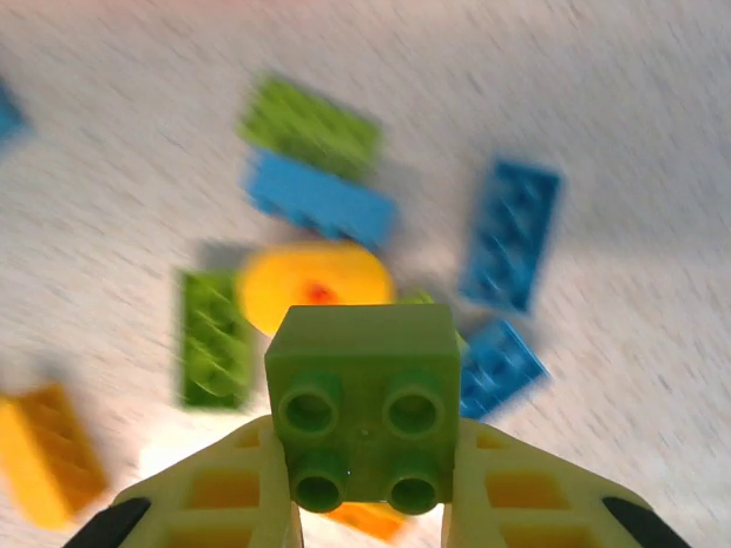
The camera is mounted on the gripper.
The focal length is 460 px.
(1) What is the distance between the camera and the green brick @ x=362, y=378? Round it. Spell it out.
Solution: Seven centimetres.
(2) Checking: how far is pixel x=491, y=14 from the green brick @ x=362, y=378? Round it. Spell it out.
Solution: Twenty-one centimetres.
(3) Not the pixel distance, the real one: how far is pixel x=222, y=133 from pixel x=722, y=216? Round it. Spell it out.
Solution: Twenty-four centimetres.
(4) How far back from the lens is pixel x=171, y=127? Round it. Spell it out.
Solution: Twenty-three centimetres.
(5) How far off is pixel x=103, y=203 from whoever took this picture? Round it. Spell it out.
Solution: Twenty-three centimetres.
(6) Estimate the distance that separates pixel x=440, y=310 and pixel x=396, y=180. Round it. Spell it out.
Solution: Fifteen centimetres.
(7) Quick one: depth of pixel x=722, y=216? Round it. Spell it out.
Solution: Twenty-one centimetres.
